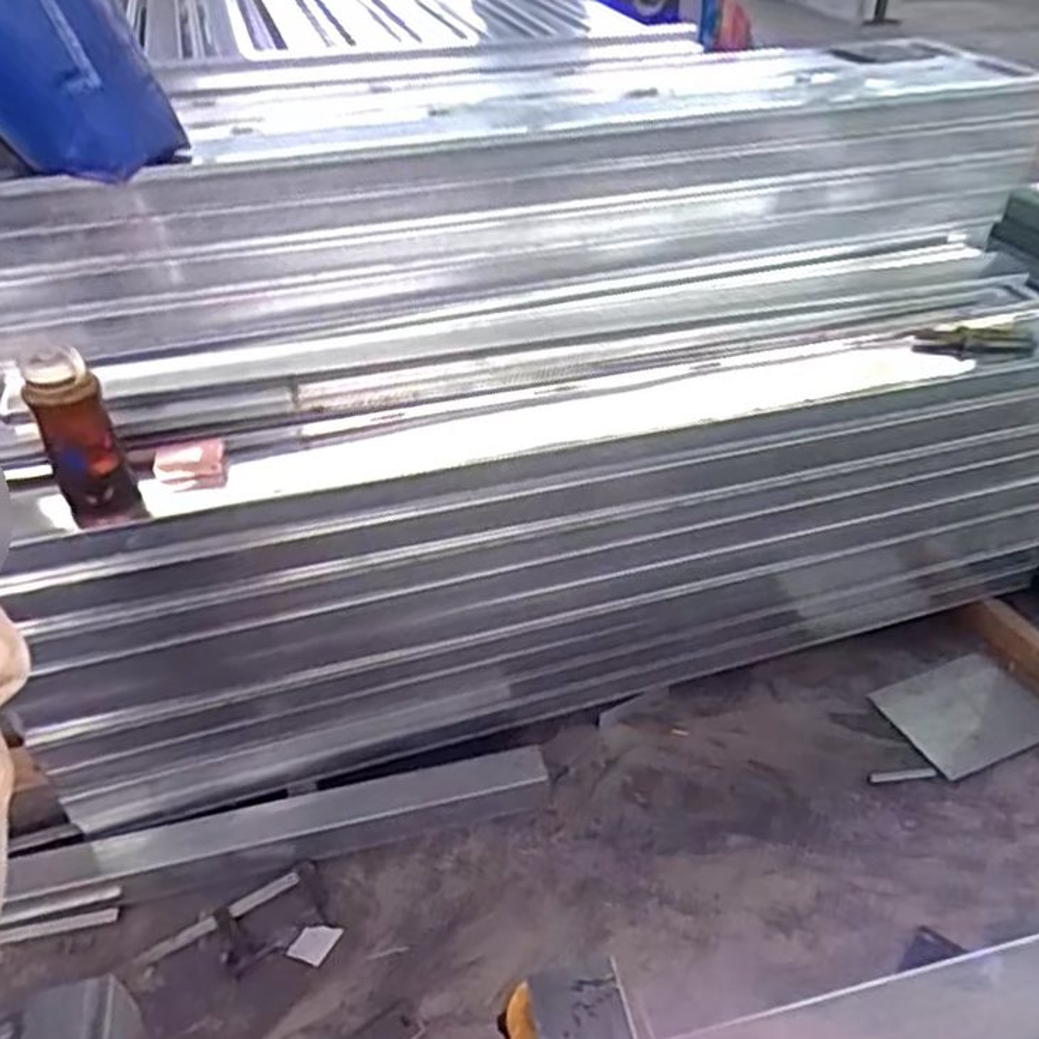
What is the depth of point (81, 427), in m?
1.106
